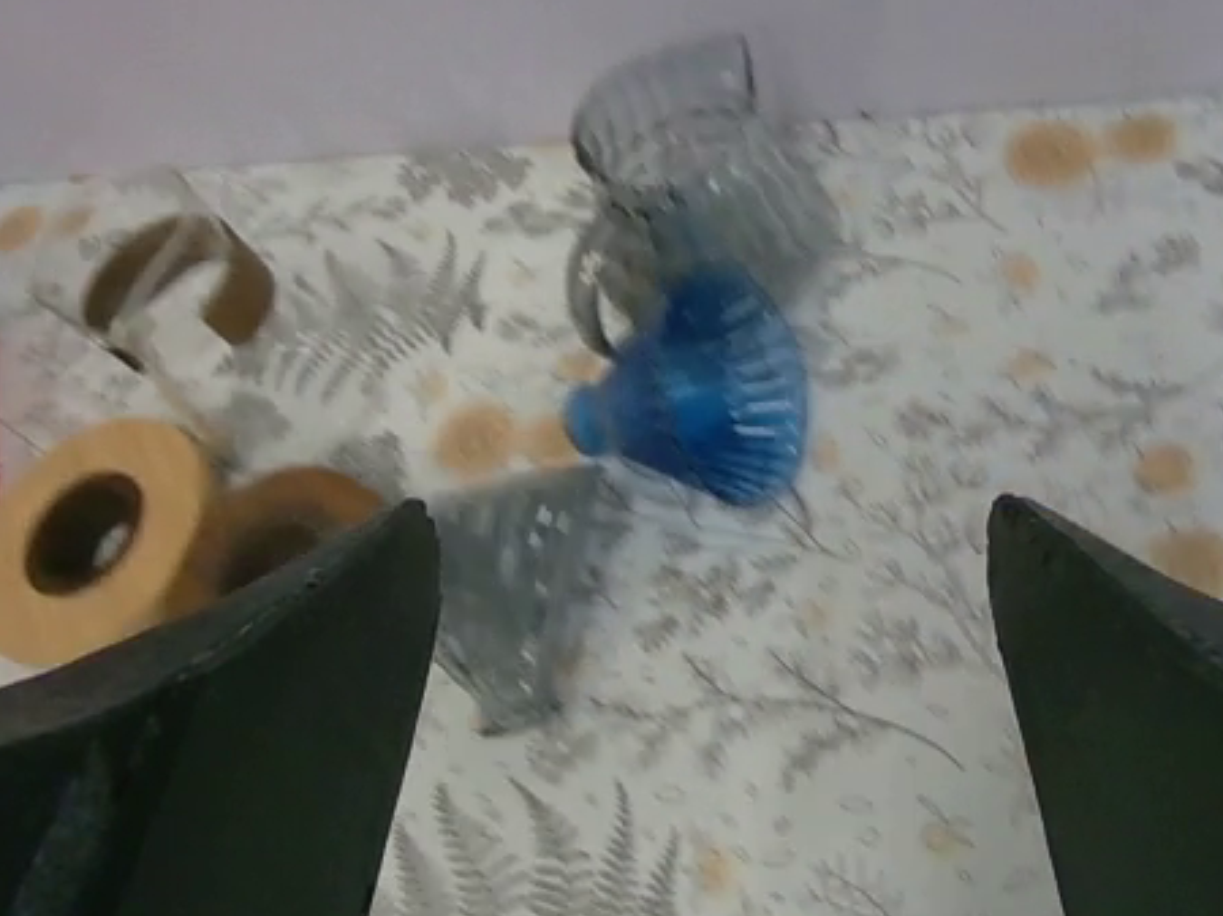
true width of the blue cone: 3 inches
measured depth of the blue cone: 16 inches
